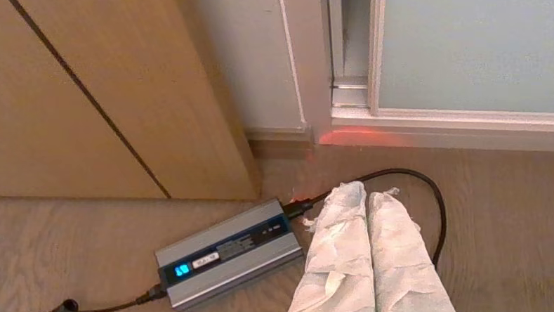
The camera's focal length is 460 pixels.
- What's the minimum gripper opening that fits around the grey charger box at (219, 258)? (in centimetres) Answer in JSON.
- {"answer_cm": 10.9}
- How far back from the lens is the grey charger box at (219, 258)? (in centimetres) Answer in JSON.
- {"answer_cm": 74.3}
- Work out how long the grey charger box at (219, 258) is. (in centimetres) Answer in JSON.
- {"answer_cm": 22.4}
